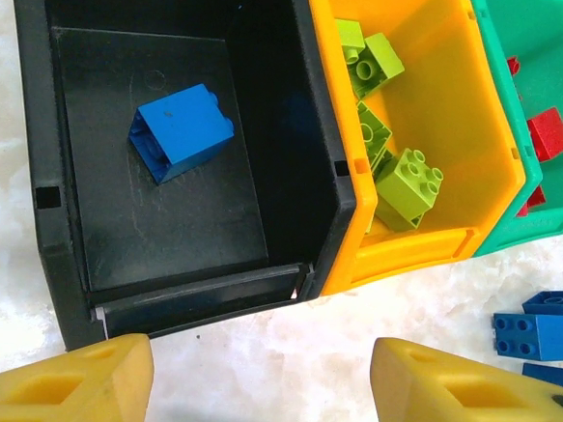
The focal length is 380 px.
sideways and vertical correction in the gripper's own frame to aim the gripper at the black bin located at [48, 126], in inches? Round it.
left by 3 inches; up by 2 inches
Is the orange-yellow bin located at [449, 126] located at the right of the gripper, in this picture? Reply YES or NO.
YES
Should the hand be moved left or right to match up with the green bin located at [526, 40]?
right
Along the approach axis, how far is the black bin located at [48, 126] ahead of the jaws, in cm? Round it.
5 centimetres
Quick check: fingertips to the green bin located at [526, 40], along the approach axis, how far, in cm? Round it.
26 centimetres
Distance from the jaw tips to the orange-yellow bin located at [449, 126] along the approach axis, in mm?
174 millimetres
